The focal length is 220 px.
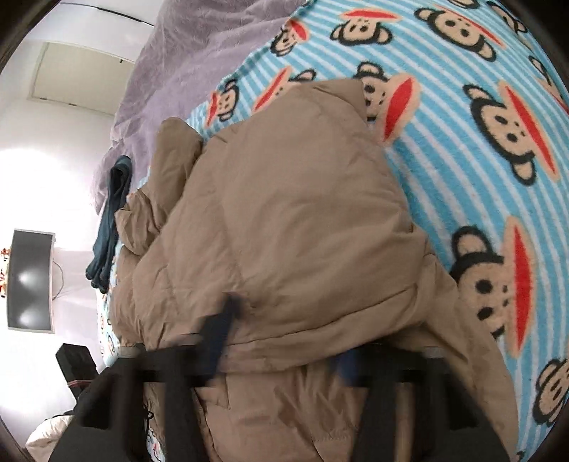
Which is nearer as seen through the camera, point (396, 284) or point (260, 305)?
point (396, 284)

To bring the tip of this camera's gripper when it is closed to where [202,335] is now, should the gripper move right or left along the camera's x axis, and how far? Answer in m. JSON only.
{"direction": "left", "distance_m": 0.033}

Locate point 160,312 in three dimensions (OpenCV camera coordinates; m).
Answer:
(-0.121, 0.072, 0.192)

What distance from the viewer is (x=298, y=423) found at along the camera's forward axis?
0.352 ft

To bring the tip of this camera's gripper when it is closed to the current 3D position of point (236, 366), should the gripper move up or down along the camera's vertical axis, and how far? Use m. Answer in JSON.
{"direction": "down", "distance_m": 0.045}

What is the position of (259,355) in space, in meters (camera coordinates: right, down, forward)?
(-0.011, 0.063, 0.109)

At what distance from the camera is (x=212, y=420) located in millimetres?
159

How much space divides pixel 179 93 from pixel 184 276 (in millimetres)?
482

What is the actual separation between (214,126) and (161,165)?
98 mm

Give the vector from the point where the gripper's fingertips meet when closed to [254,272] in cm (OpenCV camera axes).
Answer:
(-1.3, -2.1, -2.2)

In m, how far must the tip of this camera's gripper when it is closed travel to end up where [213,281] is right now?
0.046

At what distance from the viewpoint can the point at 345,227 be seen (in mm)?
84

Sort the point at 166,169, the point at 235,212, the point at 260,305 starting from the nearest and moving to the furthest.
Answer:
the point at 260,305
the point at 235,212
the point at 166,169

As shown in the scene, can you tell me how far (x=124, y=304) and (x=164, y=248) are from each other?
173 millimetres

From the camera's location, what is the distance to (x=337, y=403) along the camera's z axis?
0.094 metres

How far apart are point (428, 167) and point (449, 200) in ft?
0.081

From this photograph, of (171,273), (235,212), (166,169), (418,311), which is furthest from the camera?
(166,169)

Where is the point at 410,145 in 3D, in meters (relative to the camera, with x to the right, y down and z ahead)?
(0.087, -0.064, 0.114)

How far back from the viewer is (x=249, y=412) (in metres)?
0.132

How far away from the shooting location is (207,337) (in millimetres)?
80

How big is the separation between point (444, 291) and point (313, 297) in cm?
6.4

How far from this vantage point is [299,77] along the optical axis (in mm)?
186

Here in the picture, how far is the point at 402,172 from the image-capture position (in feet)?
0.390

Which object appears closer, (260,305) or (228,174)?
(260,305)

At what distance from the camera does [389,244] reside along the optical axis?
75 millimetres

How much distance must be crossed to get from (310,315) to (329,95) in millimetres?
121

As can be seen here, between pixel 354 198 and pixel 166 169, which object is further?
pixel 166 169
